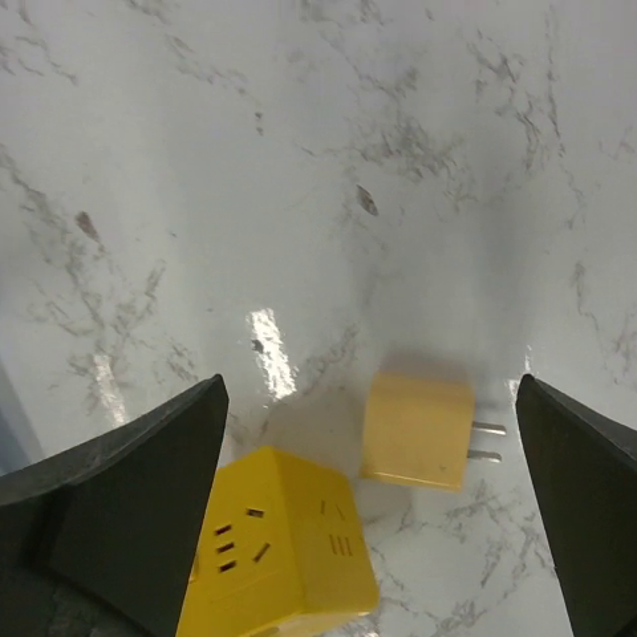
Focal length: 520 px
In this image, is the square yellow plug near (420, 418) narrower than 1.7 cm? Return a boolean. false
